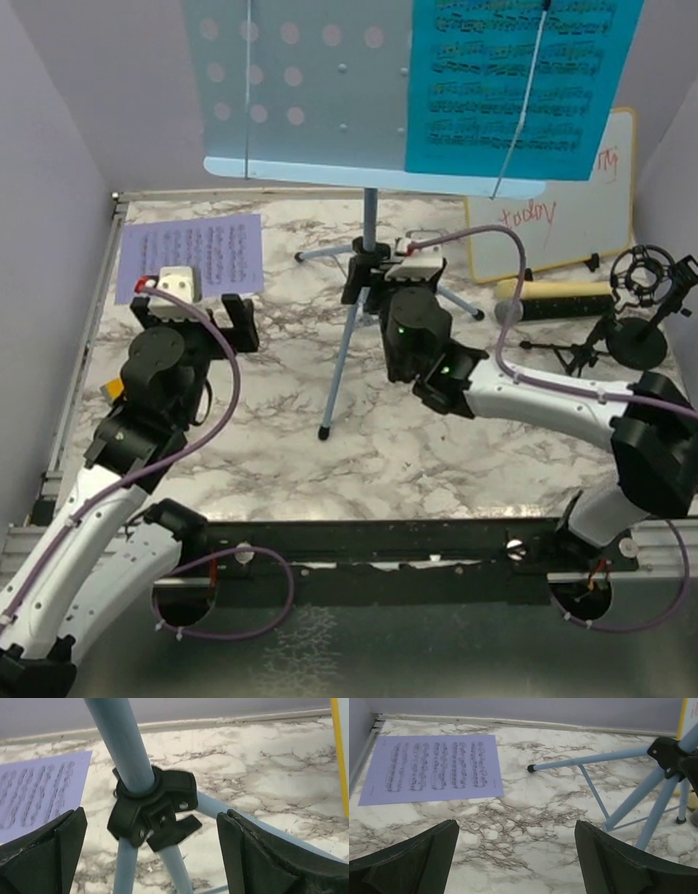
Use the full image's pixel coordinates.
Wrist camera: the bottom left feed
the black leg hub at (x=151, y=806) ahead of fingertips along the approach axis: 0.014 m
